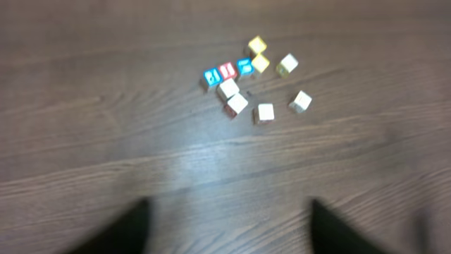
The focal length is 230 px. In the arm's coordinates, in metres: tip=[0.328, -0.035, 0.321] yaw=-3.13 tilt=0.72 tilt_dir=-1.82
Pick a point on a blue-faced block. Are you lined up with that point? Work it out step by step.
Blue-faced block: at (212, 80)
Where the gripper would land if lowered straight down: (183, 187)
Gap right in the image ~ 0.041 m
Gap up in the image ~ 0.199 m
Image right, in the arm's axes = (cos(yaw), sin(yaw)) = (cos(-3.13), sin(-3.13)) = (-1.000, -0.012)
Image up, in the arm's axes = (-sin(yaw), cos(yaw)) = (0.012, -1.000)
Move = gap right * image right + gap up * image up = 0.041 * (-1.000, -0.012) + 0.199 * (0.012, -1.000) = (-0.039, -0.199) m
Goal = tip + move = (0.328, -0.035) + (-0.039, -0.199) = (0.289, -0.234) m
Length of the move = sqrt((-0.039)**2 + (-0.199)**2) = 0.203 m
Lined up (within 0.02 m)? 0.203 >= 0.02, so no
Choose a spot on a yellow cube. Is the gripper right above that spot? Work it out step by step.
Yellow cube: at (256, 48)
Where the gripper would land if lowered straight down: (183, 187)
Gap right in the image ~ 0.130 m
Gap up in the image ~ 0.281 m
Image right, in the arm's axes = (cos(yaw), sin(yaw)) = (cos(-3.13), sin(-3.13)) = (-1.000, -0.012)
Image up, in the arm's axes = (-sin(yaw), cos(yaw)) = (0.012, -1.000)
Move = gap right * image right + gap up * image up = 0.130 * (-1.000, -0.012) + 0.281 * (0.012, -1.000) = (-0.127, -0.283) m
Goal = tip + move = (0.328, -0.035) + (-0.127, -0.283) = (0.201, -0.318) m
Length of the move = sqrt((-0.127)**2 + (-0.283)**2) = 0.310 m
Lined up (within 0.02 m)? 0.310 >= 0.02, so no
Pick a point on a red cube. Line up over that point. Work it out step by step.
Red cube: at (227, 70)
Where the gripper would land if lowered straight down: (183, 187)
Gap right in the image ~ 0.072 m
Gap up in the image ~ 0.222 m
Image right, in the arm's axes = (cos(yaw), sin(yaw)) = (cos(-3.13), sin(-3.13)) = (-1.000, -0.012)
Image up, in the arm's axes = (-sin(yaw), cos(yaw)) = (0.012, -1.000)
Move = gap right * image right + gap up * image up = 0.072 * (-1.000, -0.012) + 0.222 * (0.012, -1.000) = (-0.069, -0.223) m
Goal = tip + move = (0.328, -0.035) + (-0.069, -0.223) = (0.259, -0.258) m
Length of the move = sqrt((-0.069)**2 + (-0.223)**2) = 0.233 m
Lined up to begin with (within 0.02 m)? 0.233 >= 0.02, so no
